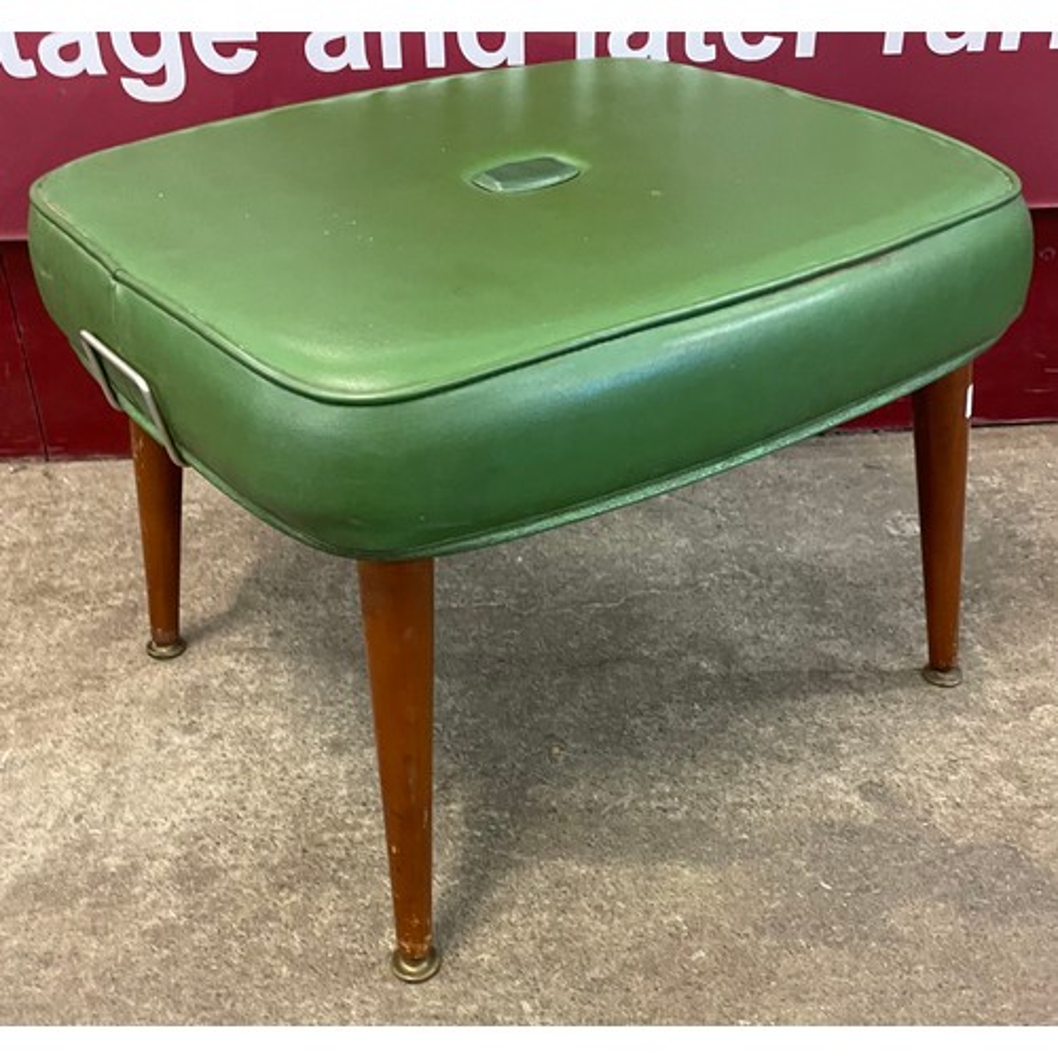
Next, the distance between the metal handle fitting at 138,384 and the tapered wooden leg at 405,745. Give it in inches. No need to be exact.
~9 in

need width of the green upholstered pouffe at 521,297
Give it in inches. No need to be exact.
~19 in

If I'm looking through this camera, how far away is the green upholstered pouffe at 521,297 in inches? No need to be exact.
~37 in

